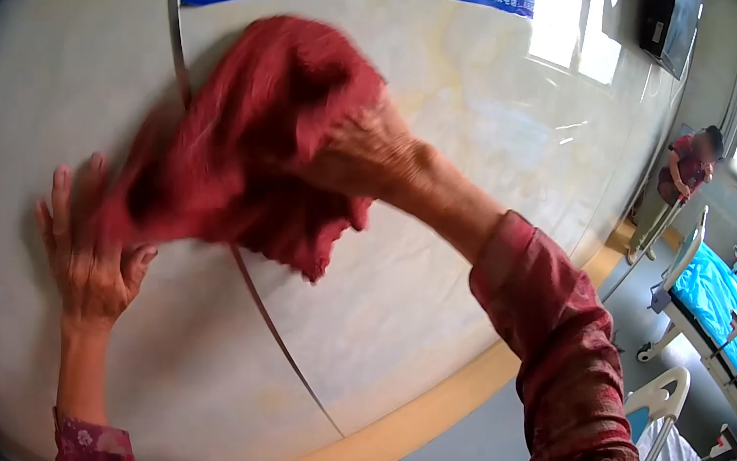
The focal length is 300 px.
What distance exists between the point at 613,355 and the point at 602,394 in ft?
0.129

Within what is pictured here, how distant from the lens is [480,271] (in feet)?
0.772

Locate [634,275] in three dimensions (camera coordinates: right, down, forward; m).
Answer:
(1.765, 0.306, 1.383)

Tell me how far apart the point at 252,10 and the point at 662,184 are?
220.6 centimetres

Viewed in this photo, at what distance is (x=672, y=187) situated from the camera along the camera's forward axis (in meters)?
1.157

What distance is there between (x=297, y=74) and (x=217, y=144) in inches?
2.50

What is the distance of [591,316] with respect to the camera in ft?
0.612

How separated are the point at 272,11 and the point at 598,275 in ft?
6.669

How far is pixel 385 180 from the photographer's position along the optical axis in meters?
0.221

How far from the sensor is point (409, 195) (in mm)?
223

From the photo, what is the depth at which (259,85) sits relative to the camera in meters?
0.153

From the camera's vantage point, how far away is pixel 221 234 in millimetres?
233

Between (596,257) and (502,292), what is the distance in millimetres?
1921

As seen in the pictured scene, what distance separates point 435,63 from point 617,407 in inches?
12.88

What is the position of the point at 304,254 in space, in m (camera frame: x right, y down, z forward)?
(-0.064, 0.024, 0.296)

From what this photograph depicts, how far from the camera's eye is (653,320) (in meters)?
1.129

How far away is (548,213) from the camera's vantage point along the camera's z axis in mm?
1548

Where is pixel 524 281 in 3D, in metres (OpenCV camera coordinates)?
(0.124, 0.041, 0.213)
